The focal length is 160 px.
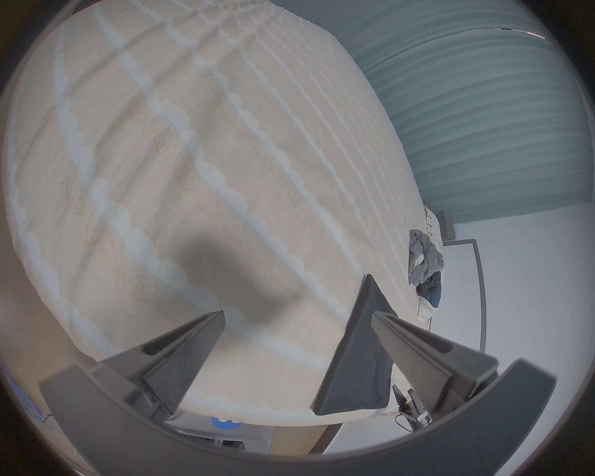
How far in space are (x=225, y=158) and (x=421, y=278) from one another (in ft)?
2.117

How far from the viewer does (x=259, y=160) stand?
0.149m

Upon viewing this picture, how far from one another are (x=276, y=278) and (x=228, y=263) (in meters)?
0.047

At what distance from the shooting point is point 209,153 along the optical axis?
116 mm

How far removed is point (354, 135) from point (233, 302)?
0.392 metres

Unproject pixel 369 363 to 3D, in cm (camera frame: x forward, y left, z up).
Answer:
(24.0, -13.6, -23.5)

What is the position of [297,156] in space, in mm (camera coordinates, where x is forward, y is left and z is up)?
(185, 0, 100)

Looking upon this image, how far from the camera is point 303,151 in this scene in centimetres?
19.3

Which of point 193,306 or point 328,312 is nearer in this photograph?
point 193,306

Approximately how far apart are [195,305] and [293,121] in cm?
23.4

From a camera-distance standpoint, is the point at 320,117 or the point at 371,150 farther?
the point at 371,150

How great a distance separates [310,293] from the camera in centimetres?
17.4

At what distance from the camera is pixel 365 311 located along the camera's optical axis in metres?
0.232

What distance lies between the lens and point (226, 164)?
12.6 cm

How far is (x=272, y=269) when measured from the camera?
14.6 cm

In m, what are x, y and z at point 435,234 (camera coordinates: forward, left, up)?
(0.976, -1.045, 0.029)

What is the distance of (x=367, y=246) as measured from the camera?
0.280 metres

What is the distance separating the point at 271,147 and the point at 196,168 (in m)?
0.085

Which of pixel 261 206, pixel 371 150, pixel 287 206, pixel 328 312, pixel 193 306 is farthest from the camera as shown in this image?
pixel 371 150

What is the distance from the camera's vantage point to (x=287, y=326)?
5.86 inches

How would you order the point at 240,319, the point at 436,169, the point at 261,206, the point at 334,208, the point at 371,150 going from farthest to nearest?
1. the point at 436,169
2. the point at 371,150
3. the point at 334,208
4. the point at 261,206
5. the point at 240,319

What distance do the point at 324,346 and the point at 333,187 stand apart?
0.715 ft

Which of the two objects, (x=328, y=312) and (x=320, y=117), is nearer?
(x=328, y=312)
